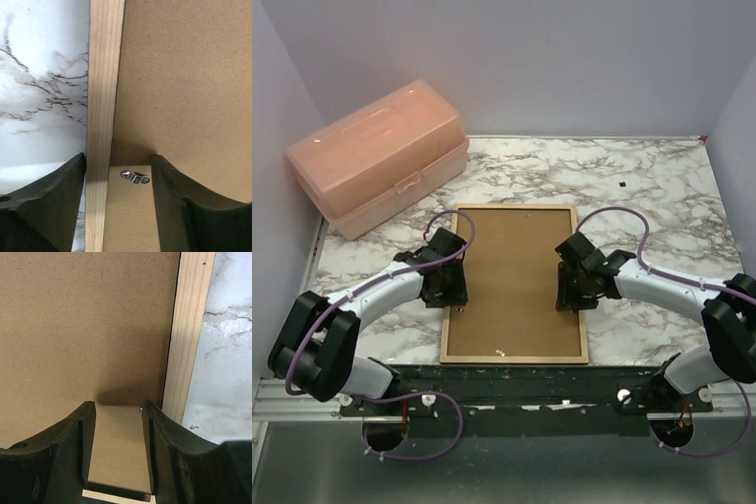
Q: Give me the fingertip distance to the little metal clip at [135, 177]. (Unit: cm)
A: 2.6
